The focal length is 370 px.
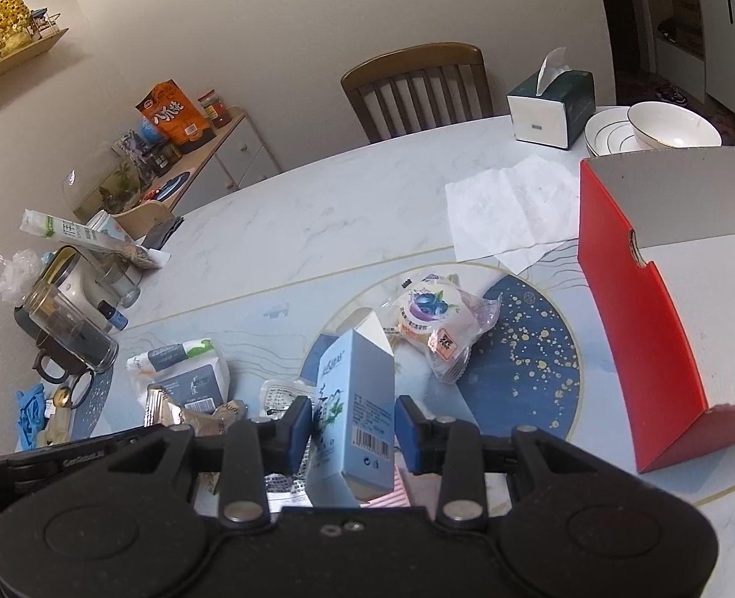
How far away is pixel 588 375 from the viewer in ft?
0.802

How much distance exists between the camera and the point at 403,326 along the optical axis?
293mm

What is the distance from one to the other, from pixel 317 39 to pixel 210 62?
0.374 meters

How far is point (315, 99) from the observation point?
1.120 meters

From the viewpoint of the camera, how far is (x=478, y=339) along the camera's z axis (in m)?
0.302

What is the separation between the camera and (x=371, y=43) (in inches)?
38.00

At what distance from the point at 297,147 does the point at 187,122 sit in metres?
0.419

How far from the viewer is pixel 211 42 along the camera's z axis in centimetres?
94.0

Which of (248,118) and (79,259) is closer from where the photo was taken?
(79,259)

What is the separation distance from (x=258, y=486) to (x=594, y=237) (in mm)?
289

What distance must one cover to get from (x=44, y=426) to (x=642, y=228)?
0.908 metres

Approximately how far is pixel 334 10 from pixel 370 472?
3.976ft

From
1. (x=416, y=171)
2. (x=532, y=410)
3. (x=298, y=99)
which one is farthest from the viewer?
(x=298, y=99)

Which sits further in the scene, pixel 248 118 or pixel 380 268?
pixel 248 118

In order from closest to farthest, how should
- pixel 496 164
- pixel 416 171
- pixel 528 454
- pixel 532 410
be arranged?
pixel 528 454, pixel 532 410, pixel 496 164, pixel 416 171

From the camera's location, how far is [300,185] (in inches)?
23.75

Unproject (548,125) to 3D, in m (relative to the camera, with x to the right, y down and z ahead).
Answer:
(0.240, -0.232, 0.415)

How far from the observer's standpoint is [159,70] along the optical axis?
0.994m

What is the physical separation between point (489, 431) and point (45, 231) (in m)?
0.682

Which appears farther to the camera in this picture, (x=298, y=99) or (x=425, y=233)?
(x=298, y=99)

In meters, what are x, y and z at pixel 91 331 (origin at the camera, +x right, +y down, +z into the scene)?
(-0.437, 0.045, 0.471)

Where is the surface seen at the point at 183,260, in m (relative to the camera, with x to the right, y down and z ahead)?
(-0.327, -0.072, 0.604)

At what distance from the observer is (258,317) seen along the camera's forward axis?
42.5 centimetres
